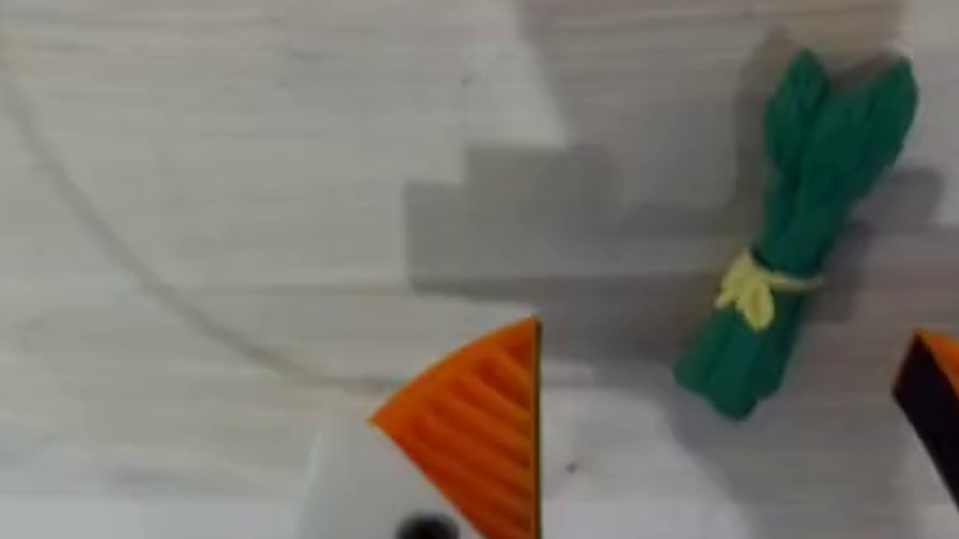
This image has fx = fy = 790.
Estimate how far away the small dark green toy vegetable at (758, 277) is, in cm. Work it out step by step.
Real span ≈ 9.4 cm
Edge pixels: (700, 394), (860, 75)
Span in pixels = √((860 − 700)² + (394 − 75)²) = 357 px
Distance from the camera = focal length × real span / span in pixels = 790 × 9.4 / 357 = 20.8 cm
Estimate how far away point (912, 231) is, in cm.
22.3
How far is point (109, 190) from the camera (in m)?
0.238
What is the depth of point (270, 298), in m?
0.257
